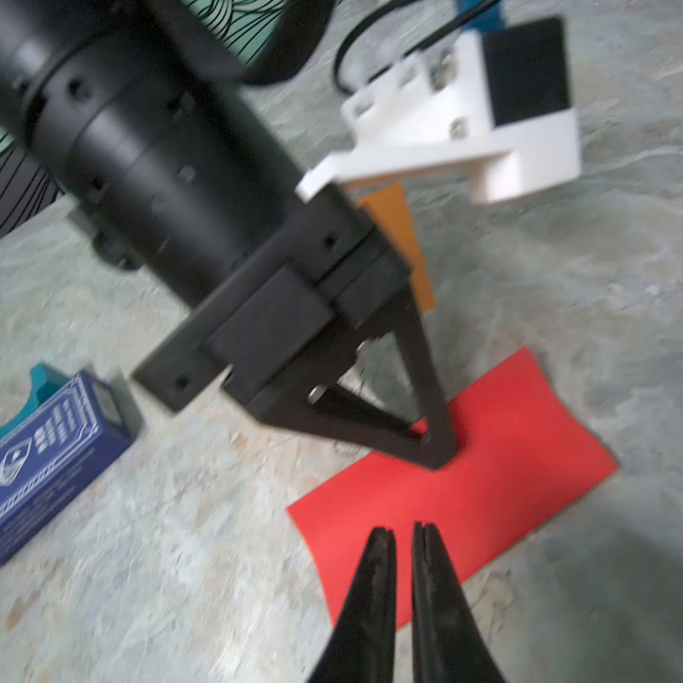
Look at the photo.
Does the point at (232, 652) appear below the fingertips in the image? Yes.
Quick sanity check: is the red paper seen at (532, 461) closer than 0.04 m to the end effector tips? No.
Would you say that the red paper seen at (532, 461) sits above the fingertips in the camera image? Yes.
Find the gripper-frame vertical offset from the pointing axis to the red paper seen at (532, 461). 0.021 m down.
